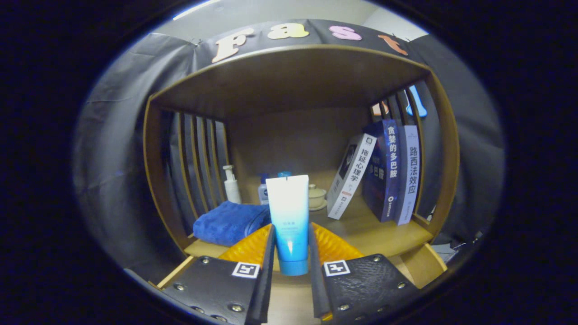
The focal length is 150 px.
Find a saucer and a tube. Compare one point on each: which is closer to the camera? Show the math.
Saucer: at (321, 206), depth ≈ 41.5 cm
Tube: at (289, 220), depth ≈ 12.6 cm
Compare the depths: 12.6 < 41.5
Answer: tube
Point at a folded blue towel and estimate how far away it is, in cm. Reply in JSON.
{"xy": [228, 222], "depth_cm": 27.0}
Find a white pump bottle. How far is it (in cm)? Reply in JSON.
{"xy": [232, 184], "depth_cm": 41.9}
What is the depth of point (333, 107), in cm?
44.7
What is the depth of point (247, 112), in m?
0.42
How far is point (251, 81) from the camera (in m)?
0.23
